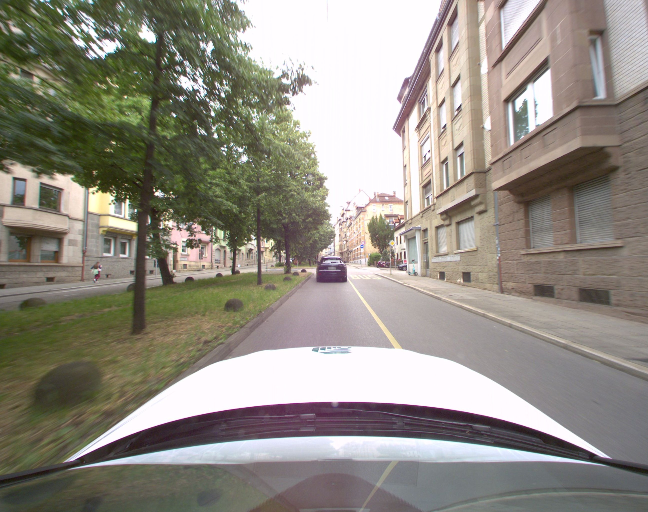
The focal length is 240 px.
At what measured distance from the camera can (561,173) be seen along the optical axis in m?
6.70

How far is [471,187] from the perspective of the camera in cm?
1049

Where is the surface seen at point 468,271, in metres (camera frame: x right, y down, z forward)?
(6.85, 0.80, 11.85)

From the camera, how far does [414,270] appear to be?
1841 cm

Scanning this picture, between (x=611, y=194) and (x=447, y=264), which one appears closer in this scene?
(x=611, y=194)

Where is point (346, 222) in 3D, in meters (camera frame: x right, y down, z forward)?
(5.75, -10.13, 77.28)

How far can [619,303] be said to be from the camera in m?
5.56

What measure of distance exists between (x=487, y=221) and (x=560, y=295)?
4100 millimetres

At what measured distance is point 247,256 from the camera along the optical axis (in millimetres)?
53360

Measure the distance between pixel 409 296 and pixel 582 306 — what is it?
4686 millimetres

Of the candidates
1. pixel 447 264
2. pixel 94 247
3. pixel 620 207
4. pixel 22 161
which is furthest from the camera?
pixel 94 247

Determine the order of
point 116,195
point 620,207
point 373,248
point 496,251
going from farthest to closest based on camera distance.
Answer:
point 373,248 > point 116,195 > point 496,251 > point 620,207

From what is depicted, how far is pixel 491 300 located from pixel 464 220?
5801 mm

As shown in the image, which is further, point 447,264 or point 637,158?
point 447,264

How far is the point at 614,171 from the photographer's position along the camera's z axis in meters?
5.58

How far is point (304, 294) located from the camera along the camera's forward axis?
1025 cm

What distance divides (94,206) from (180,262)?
11438 mm

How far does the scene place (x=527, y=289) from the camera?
8166 millimetres

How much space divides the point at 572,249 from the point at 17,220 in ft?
84.5

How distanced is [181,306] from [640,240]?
10.7 m

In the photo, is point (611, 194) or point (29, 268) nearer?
point (611, 194)

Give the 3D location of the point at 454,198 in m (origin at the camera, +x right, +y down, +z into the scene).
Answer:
(6.21, -2.74, 11.95)

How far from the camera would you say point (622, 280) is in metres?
5.45
